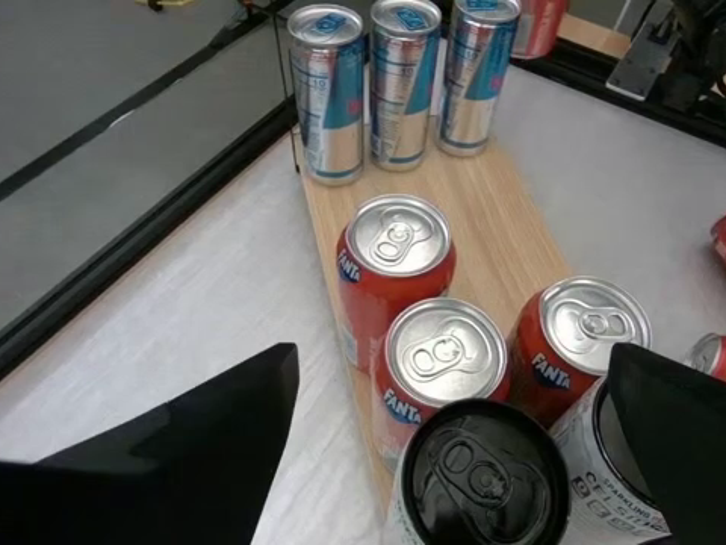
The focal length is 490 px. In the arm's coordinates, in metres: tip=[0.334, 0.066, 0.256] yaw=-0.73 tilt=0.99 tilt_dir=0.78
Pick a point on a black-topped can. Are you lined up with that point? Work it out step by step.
Black-topped can: pixel (480, 494)
Going straight down, the gripper lands at: (419, 449)
Error right in the picture ≈ 0.019 m
Error up in the picture ≈ -0.014 m
Picture right, in the arm's axes = (cos(yaw), sin(yaw)) = (cos(-0.73), sin(-0.73)) = (0.745, -0.667)
Picture up, in the arm's axes = (-sin(yaw), cos(yaw)) = (0.667, 0.745)
Move = error right × picture right + error up × picture up = 0.019 × (0.745, -0.667) + (-0.014) × (0.667, 0.745) = (0.005, -0.023) m
Goal = tip + move = (0.334, 0.066) + (0.005, -0.023) = (0.339, 0.043) m
Distance to move = √(0.005² + (-0.023)²) = 0.024 m
Lined up (within 0.02 m)? 0.024 ≥ 0.02, so no
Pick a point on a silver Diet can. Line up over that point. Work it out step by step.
Silver Diet can: pixel (325, 28)
Going straight down, the gripper lands at: (419, 449)
Error right in the picture ≈ -0.058 m
Error up in the picture ≈ 0.287 m
Picture right, in the arm's axes = (cos(yaw), sin(yaw)) = (cos(-0.73), sin(-0.73)) = (0.745, -0.667)
Picture up, in the arm's axes = (-sin(yaw), cos(yaw)) = (0.667, 0.745)
Move = error right × picture right + error up × picture up = -0.058 × (0.745, -0.667) + 0.287 × (0.667, 0.745) = (0.148, 0.253) m
Goal = tip + move = (0.334, 0.066) + (0.148, 0.253) = (0.482, 0.319) m
Distance to move = √(0.148² + 0.253²) = 0.293 m
Lined up already (within 0.02 m)? 0.293 ≥ 0.02, so no
